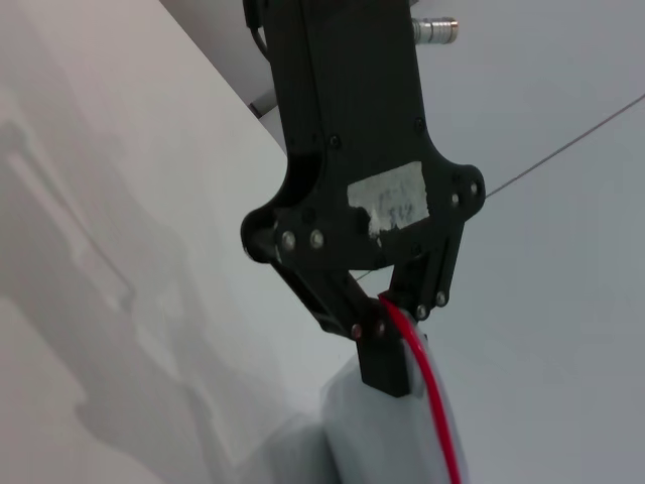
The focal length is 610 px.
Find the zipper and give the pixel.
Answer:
(433, 403)

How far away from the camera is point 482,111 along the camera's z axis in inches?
26.70

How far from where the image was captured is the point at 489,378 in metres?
0.526

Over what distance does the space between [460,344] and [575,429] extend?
0.385 feet

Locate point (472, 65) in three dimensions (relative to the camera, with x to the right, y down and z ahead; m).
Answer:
(0.166, -0.207, 0.713)

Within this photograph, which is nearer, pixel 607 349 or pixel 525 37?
pixel 607 349

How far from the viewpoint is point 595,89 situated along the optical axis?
2.028 ft

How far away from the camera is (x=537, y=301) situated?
21.34 inches

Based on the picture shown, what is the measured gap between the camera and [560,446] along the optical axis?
1.555ft

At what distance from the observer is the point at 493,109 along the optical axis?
67.1 centimetres

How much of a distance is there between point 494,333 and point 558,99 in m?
0.261

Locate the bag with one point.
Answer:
(373,444)

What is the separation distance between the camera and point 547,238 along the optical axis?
0.568 metres

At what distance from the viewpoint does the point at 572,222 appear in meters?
0.565

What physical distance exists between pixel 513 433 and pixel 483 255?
169 mm

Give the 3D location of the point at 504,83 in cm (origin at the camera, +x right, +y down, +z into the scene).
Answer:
(19.3, -17.7, 67.8)

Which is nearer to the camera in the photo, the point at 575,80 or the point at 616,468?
the point at 616,468

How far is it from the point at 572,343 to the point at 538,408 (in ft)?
0.207
